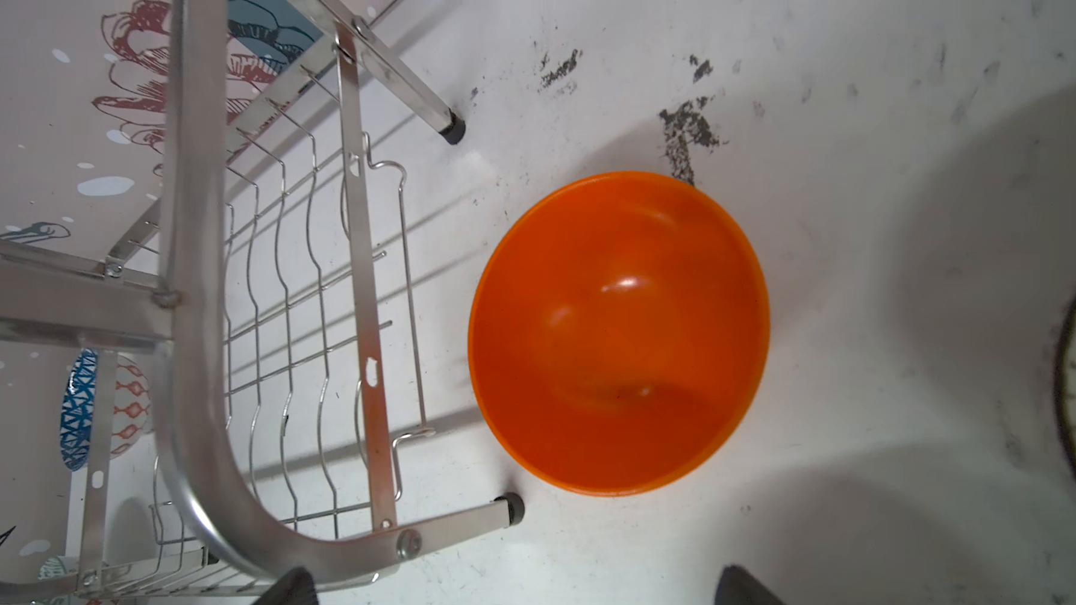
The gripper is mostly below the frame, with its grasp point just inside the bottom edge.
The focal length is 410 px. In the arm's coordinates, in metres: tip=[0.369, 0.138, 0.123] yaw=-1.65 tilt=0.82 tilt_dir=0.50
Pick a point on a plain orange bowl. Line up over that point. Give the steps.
Plain orange bowl: pixel (620, 331)
Where the gripper would land: (633, 512)
Error right in the picture ≈ 0.003 m
Error up in the picture ≈ 0.076 m
Picture right, in the arm's axes = (cos(yaw), sin(yaw)) = (cos(-1.65), sin(-1.65)) = (-0.079, -0.997)
Picture up, in the arm's axes = (-sin(yaw), cos(yaw)) = (0.997, -0.079)
Move = error right · picture right + error up · picture up = 0.003 · (-0.079, -0.997) + 0.076 · (0.997, -0.079) = (0.076, -0.009) m
Goal = tip + move = (0.369, 0.138) + (0.076, -0.009) = (0.445, 0.129) m
Distance to move = √(0.076² + (-0.009)²) = 0.077 m
Already lined up (within 0.02 m)? 0.077 ≥ 0.02, so no
